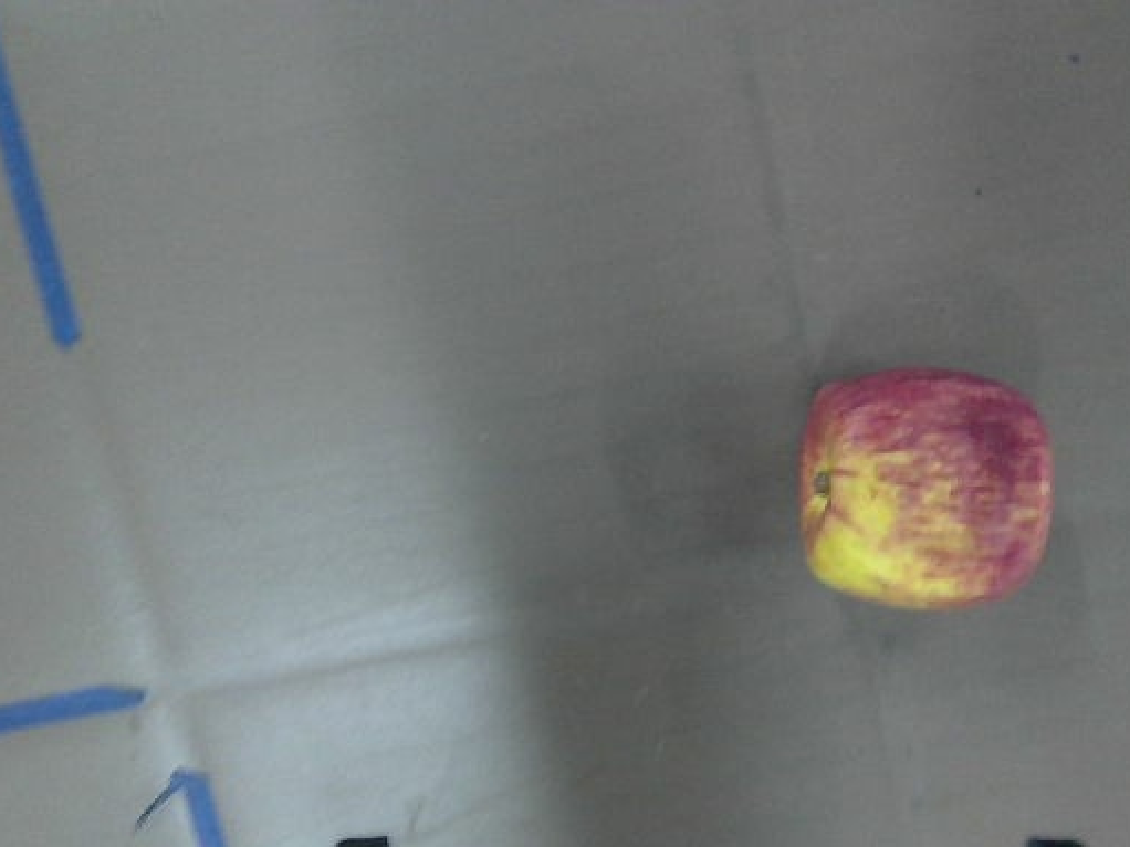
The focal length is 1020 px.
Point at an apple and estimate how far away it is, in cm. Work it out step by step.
Position in the image: (927, 463)
Endpoints: (801, 487), (1051, 487)
Apparent span = 1051 - 801 = 250 px
Real span: about 7.0 cm
Distance from the camera = focal length * real span / apparent span = 1020 * 7.0 / 250 = 28.6 cm
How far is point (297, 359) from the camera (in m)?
0.339
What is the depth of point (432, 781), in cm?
35.6
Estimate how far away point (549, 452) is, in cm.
34.1
